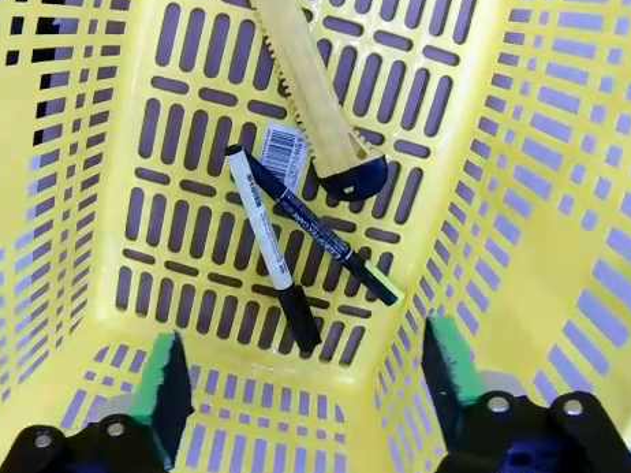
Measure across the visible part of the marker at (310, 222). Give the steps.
Actual size ~ 13.3 cm
Opposite edges: (228, 148), (397, 300)
Size in the image = sqrt((397 - 228)**2 + (300 - 148)**2) = 227 px
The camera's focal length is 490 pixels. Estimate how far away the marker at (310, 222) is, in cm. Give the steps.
Distance = focal length * actual size / size in the image = 490 * 13.3 / 227 = 28.7 cm
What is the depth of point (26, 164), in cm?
19.1
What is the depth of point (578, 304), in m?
0.148
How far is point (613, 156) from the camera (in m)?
0.144
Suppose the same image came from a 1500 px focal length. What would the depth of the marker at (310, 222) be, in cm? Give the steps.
Distance = focal length * actual size / size in the image = 1500 * 13.3 / 227 = 87.9 cm
